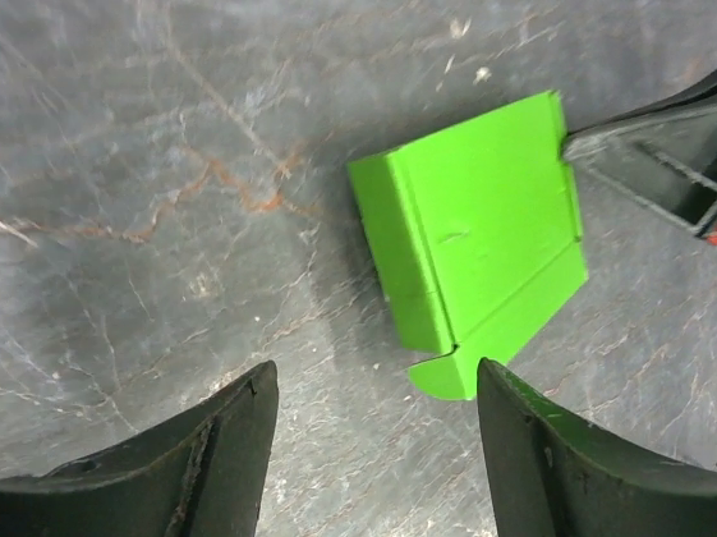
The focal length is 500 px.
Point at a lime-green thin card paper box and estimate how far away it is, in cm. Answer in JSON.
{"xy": [469, 210], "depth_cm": 20.2}
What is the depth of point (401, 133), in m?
0.23
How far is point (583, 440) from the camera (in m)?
0.09
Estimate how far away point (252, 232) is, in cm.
19.0
